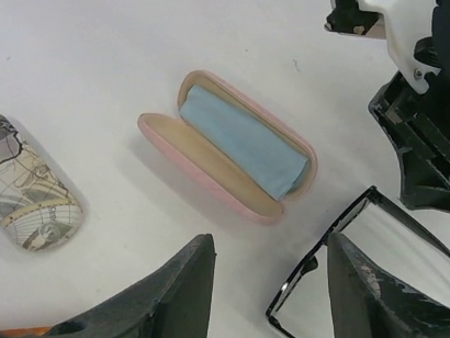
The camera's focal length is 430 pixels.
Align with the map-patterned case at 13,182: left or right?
left
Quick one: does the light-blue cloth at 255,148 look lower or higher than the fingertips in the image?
higher
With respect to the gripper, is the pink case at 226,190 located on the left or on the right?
left
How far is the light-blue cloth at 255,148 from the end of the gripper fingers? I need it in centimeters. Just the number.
26
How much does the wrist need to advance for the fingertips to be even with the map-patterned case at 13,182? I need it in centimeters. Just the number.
16
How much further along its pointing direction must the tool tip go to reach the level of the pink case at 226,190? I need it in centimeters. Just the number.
15
